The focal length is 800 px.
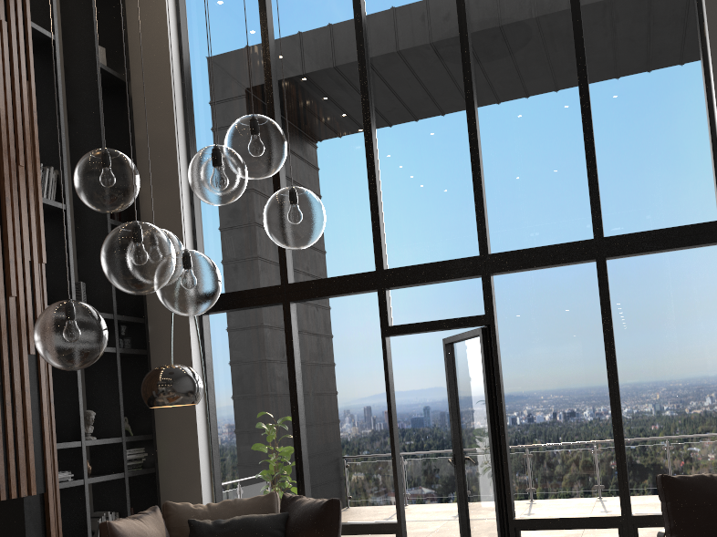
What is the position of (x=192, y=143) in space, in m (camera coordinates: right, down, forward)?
(-1.50, -1.11, 7.39)

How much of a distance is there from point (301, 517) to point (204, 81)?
4365mm

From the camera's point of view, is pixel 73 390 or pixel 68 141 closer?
pixel 73 390

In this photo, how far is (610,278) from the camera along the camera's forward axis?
19.9ft

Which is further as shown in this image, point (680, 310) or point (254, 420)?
point (254, 420)

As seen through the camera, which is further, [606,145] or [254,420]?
[254,420]

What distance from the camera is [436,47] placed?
6.79 metres

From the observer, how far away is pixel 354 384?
662cm

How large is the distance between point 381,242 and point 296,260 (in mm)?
821

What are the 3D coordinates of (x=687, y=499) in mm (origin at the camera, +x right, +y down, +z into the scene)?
(1825, 1276, 4336)

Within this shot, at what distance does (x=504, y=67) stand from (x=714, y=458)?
3.37 meters

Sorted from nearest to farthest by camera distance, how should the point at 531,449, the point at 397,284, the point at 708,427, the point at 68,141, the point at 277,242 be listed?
1. the point at 277,242
2. the point at 708,427
3. the point at 531,449
4. the point at 397,284
5. the point at 68,141

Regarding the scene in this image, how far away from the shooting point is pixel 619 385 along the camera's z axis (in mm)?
5921

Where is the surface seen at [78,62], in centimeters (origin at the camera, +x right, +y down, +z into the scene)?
(-239, -174, 705)

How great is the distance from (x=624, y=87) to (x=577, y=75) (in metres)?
0.36

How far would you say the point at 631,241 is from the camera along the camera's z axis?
5948 millimetres

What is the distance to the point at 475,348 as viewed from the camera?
6514mm

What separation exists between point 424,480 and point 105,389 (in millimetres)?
5666

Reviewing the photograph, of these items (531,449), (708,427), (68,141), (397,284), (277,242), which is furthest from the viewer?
(68,141)

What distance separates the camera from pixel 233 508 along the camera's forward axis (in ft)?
16.8

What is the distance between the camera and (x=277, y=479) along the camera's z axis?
6724mm

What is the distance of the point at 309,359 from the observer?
6783mm

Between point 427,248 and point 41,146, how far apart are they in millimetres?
3166
